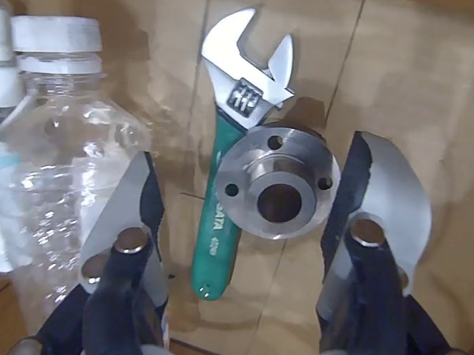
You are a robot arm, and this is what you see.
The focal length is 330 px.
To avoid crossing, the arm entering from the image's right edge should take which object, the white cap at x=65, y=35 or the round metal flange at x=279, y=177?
The round metal flange
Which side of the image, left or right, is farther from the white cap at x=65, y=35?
Right
